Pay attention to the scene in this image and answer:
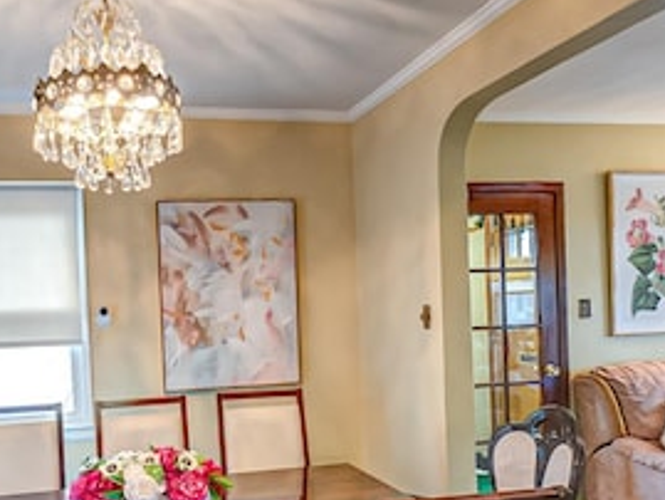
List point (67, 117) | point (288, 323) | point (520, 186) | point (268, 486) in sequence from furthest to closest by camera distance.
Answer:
point (520, 186), point (288, 323), point (268, 486), point (67, 117)

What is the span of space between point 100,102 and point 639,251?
156 inches

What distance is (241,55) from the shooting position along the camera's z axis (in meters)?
2.89

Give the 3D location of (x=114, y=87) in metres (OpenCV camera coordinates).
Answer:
(-0.62, -0.46, 1.72)

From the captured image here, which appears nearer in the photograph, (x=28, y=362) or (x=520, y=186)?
(x=28, y=362)

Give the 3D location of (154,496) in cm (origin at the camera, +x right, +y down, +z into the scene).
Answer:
(-56, 77, 187)

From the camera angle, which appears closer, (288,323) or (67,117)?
(67,117)

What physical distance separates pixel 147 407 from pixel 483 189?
2629 mm

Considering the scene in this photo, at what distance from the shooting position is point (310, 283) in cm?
390

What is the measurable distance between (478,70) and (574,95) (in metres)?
1.56

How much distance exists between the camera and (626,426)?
170 inches

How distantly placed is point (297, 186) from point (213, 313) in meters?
0.91

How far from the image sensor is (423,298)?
336 cm

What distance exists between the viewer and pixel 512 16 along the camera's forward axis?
269cm

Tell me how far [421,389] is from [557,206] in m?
1.79

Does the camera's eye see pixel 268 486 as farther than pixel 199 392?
No

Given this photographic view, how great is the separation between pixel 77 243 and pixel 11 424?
112cm

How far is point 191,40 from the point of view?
266 centimetres

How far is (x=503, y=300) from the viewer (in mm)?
4412

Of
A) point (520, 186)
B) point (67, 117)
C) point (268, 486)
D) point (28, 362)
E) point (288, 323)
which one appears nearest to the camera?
point (67, 117)

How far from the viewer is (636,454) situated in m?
4.09

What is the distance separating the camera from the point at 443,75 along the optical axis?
3.15m

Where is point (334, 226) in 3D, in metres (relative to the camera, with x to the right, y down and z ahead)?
(-0.04, -0.13, 3.99)
